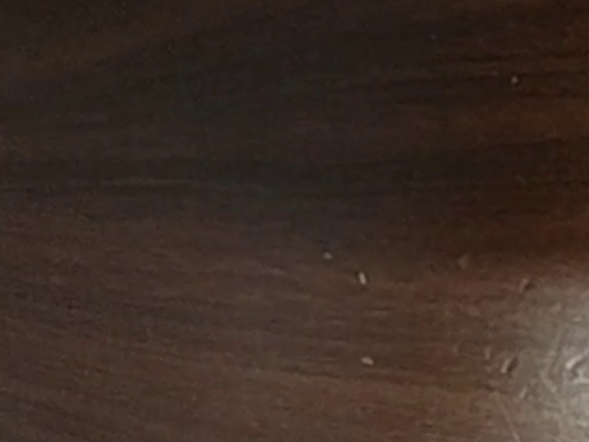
Question: Please determine how far apart the spot at pixel (98,18) and the spot at pixel (39,89) are. Measure in mm. No need to be exact.
Answer: 29 millimeters

Question: Can you tell how far the spot at pixel (169,309) is from the camera?
[A] 190 millimeters
[B] 88 millimeters
[C] 129 millimeters
[D] 278 millimeters
Answer: A

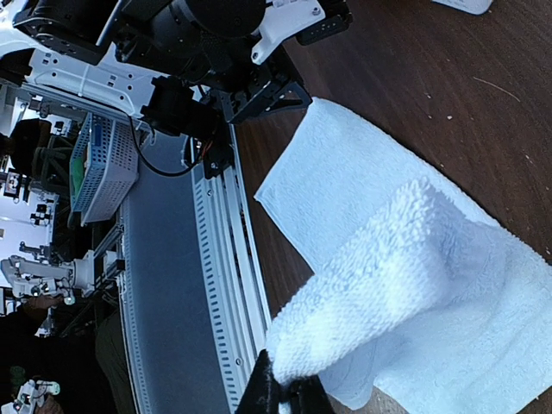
Question: Please determine how far apart the spot at pixel (74,13) and the spot at pixel (40,233) are.
[A] 6145 millimeters
[B] 1757 millimeters
[C] 3286 millimeters
Answer: C

Question: Can you tell how far the spot at pixel (443,116) is from the camera?
[A] 493 millimeters
[B] 256 millimeters
Answer: B

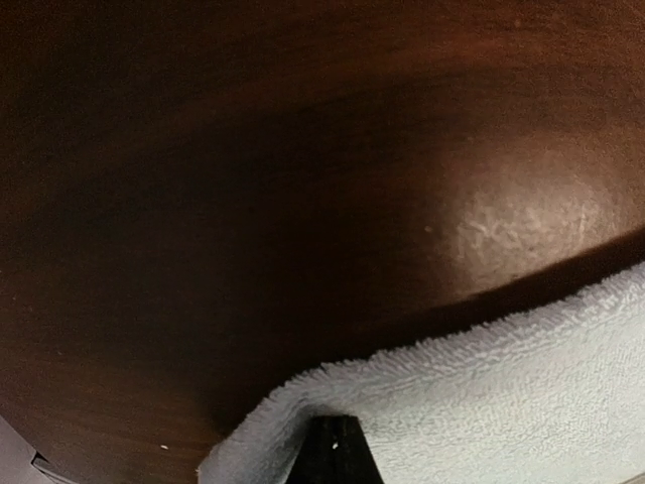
Question: Please determine how far apart the spot at pixel (449,338) and the spot at pixel (89,458) are.
[A] 227 millimeters
[B] 381 millimeters
[C] 639 millimeters
Answer: A

Question: Can you tell how far the spot at pixel (284,191) is from the camera?
[A] 39 millimeters
[B] 61 millimeters
Answer: B

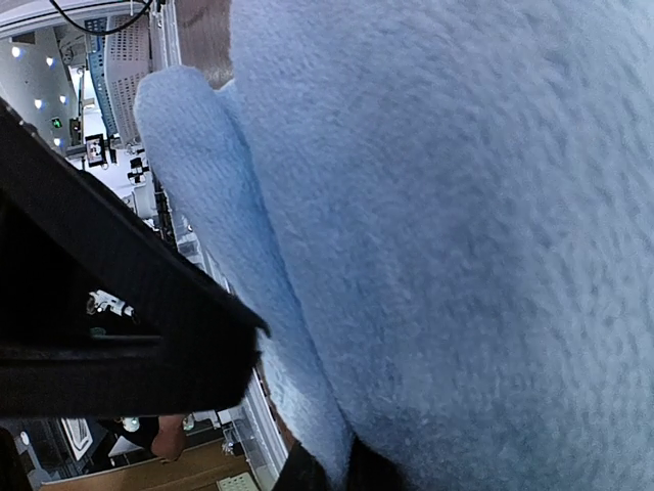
Question: Please determine how far apart the spot at pixel (271,289) and the spot at pixel (92,168) are.
[A] 3704 millimeters
[B] 2004 millimeters
Answer: A

Question: Can you tell how far the spot at pixel (271,289) is from the camera?
[A] 97 millimeters
[B] 66 millimeters
Answer: B

